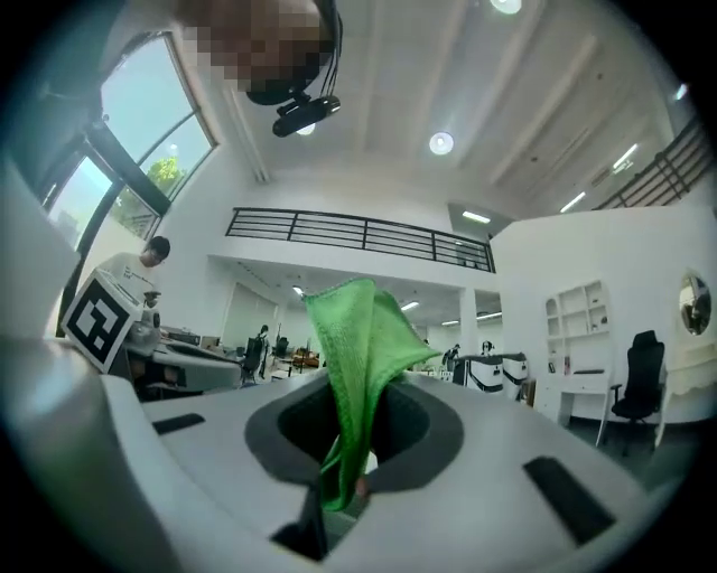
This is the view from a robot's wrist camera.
### Which one is farther, camera-wise: the spot at (400, 186) or the spot at (381, 240)?
Comparing the spot at (400, 186) with the spot at (381, 240), the object at greater depth is the spot at (400, 186).

### Determine the distance from the spot at (489, 292) to the spot at (381, 240).
In the real scene, the spot at (489, 292) and the spot at (381, 240) are separated by 2.47 metres, point to point.

### Tell me the distance from the viewpoint to the spot at (317, 178).
The depth at the spot at (317, 178) is 3.68 metres.

